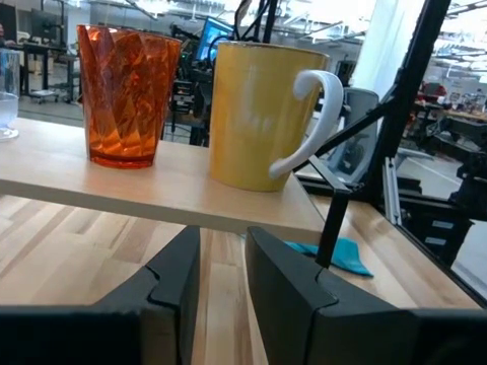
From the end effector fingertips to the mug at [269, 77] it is 0.176 metres.
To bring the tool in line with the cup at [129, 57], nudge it left.
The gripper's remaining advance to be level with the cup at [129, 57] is 0.180 metres.
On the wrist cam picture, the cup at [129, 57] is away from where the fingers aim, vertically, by 0.062 metres up.
